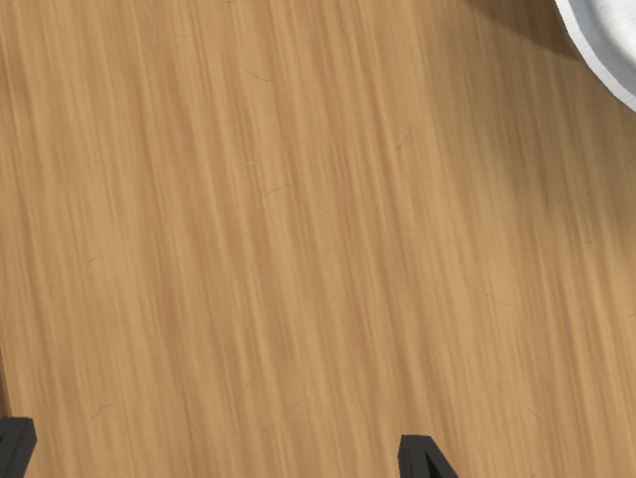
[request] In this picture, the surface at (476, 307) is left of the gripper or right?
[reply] right
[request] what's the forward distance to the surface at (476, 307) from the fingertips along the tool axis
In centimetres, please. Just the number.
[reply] 6.8
